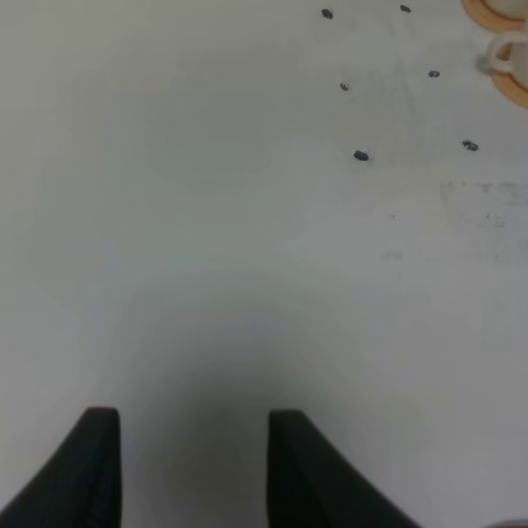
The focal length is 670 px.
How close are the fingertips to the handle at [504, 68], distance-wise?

16.5 in in a straight line.

